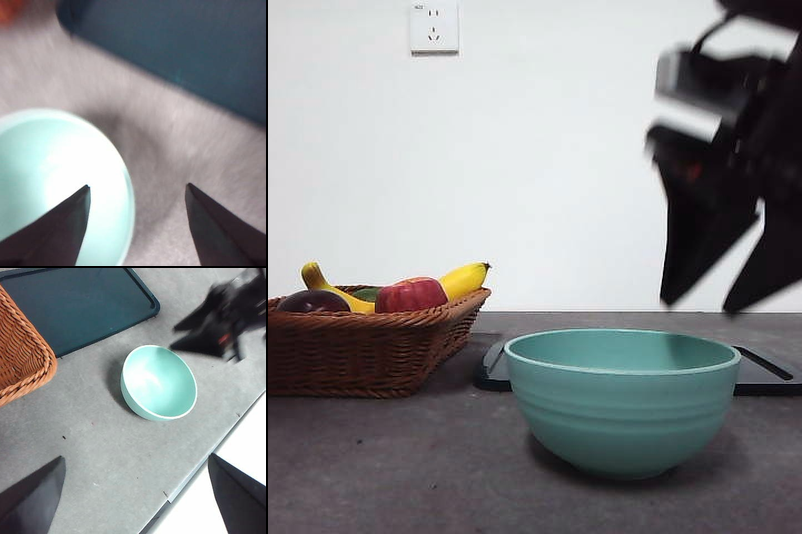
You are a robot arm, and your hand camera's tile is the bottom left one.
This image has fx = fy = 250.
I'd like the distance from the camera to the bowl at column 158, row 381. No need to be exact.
43 cm
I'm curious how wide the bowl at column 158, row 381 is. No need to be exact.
12 cm
